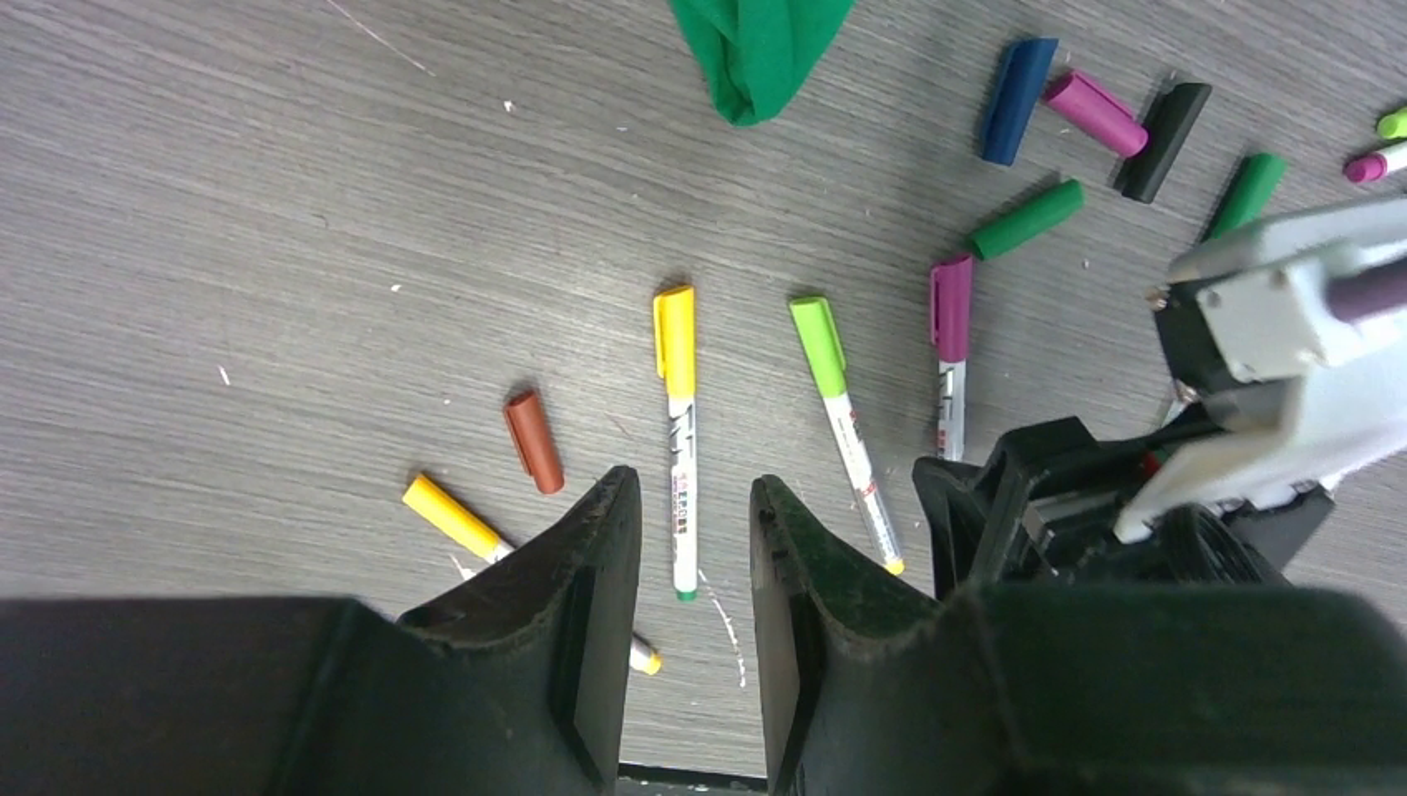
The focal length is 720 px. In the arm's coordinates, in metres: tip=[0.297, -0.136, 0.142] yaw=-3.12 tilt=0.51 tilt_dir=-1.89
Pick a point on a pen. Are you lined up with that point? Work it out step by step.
Pen: at (676, 299)
Where the gripper would land: (632, 319)
Offset right in the image: about 0.014 m
Offset up in the image: about 0.011 m
Image right, in the arm's axes = (cos(yaw), sin(yaw)) = (cos(-3.12), sin(-3.12)) = (-1.000, -0.022)
Image up, in the arm's axes = (-sin(yaw), cos(yaw)) = (0.022, -1.000)
Move = offset right * image right + offset up * image up = 0.014 * (-1.000, -0.022) + 0.011 * (0.022, -1.000) = (-0.014, -0.011) m
New position = tip + move = (0.297, -0.136) + (-0.014, -0.011) = (0.283, -0.147) m
Length of the move = sqrt((-0.014)^2 + (-0.011)^2) = 0.018 m
Lined up (within 0.02 m)? 0.018 < 0.02, so yes
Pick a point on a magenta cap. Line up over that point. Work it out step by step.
Magenta cap: at (1077, 98)
Where the gripper would land: (632, 319)
Offset right in the image: about 0.153 m
Offset up in the image: about 0.077 m
Image right, in the arm's axes = (cos(yaw), sin(yaw)) = (cos(-3.12), sin(-3.12)) = (-1.000, -0.022)
Image up, in the arm's axes = (-sin(yaw), cos(yaw)) = (0.022, -1.000)
Move = offset right * image right + offset up * image up = 0.153 * (-1.000, -0.022) + 0.077 * (0.022, -1.000) = (-0.151, -0.080) m
New position = tip + move = (0.297, -0.136) + (-0.151, -0.080) = (0.146, -0.216) m
Length of the move = sqrt((-0.151)^2 + (-0.080)^2) = 0.171 m
Lined up already (within 0.02 m)? 0.171 >= 0.02, so no
